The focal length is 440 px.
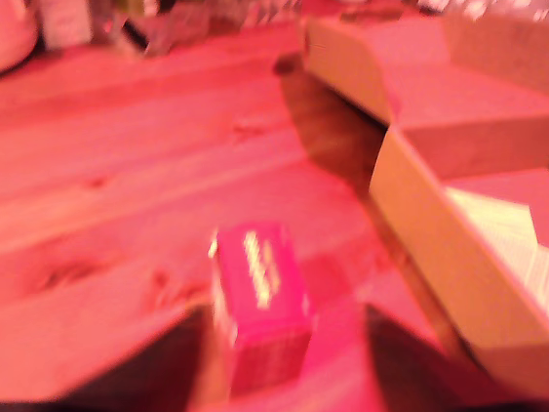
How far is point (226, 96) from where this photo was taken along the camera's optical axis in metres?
0.477

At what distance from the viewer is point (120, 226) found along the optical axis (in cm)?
32.9

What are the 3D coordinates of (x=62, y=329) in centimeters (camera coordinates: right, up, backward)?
(-12.9, -7.5, -26.5)

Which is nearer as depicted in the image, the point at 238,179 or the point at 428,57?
the point at 238,179

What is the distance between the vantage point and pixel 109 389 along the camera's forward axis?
0.266 ft

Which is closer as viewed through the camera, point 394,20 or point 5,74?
point 5,74

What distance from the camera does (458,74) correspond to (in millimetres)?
501

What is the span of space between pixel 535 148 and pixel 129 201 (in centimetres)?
36.6

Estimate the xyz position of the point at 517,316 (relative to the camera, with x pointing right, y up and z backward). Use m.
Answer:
(0.134, -0.061, -0.244)

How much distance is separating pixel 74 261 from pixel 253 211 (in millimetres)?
137

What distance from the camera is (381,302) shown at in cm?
30.7

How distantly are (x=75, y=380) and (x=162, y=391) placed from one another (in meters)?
0.190

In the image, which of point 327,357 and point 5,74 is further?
point 5,74

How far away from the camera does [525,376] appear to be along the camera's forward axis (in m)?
0.243

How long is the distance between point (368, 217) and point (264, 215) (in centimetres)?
8.7

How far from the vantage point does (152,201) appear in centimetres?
35.2

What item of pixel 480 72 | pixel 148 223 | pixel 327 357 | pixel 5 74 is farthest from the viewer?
pixel 480 72

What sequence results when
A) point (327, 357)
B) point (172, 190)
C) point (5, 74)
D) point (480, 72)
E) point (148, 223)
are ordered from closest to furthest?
point (327, 357), point (148, 223), point (172, 190), point (5, 74), point (480, 72)

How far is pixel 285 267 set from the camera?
23.3 centimetres

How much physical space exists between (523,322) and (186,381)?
0.209 meters

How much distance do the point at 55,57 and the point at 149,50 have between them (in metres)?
0.104

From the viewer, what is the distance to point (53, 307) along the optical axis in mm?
276

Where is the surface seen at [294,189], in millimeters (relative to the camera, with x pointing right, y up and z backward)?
(17, 14, -380)
